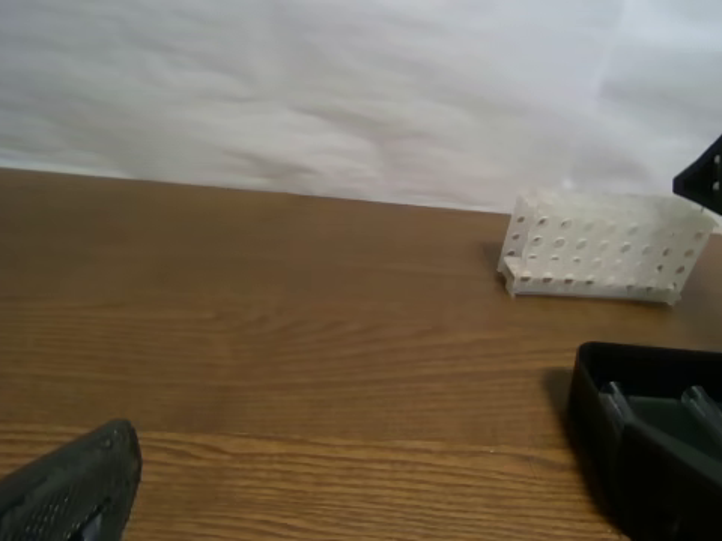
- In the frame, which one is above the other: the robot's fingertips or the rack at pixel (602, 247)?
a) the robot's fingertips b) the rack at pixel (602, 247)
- b) the rack at pixel (602, 247)
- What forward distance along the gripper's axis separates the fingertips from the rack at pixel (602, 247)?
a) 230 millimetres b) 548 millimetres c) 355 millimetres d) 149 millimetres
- c) 355 millimetres
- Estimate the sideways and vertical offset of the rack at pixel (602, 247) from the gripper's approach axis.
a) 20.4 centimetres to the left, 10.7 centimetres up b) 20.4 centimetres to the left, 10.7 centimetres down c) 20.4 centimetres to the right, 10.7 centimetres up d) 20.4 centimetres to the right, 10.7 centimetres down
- d) 20.4 centimetres to the right, 10.7 centimetres down
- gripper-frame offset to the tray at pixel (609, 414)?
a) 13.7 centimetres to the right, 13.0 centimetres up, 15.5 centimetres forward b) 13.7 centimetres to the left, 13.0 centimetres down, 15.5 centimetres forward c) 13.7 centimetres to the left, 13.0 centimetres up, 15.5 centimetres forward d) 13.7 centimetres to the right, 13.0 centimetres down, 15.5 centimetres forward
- d) 13.7 centimetres to the right, 13.0 centimetres down, 15.5 centimetres forward
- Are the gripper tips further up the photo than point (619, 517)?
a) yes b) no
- a) yes
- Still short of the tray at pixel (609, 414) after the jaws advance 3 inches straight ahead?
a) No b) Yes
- b) Yes
